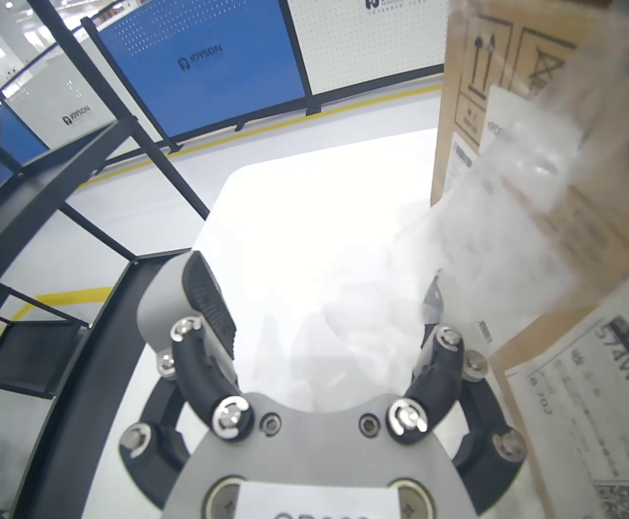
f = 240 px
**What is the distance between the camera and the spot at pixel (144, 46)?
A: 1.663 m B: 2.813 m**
A: 1.663 m

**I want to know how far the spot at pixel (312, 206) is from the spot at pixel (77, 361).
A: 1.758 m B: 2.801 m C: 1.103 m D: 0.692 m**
D: 0.692 m

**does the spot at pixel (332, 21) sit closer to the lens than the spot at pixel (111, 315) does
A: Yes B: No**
B: No

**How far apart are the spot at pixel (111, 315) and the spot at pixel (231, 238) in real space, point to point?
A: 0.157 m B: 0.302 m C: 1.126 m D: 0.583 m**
D: 0.583 m

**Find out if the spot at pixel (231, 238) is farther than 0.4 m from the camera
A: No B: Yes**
A: No

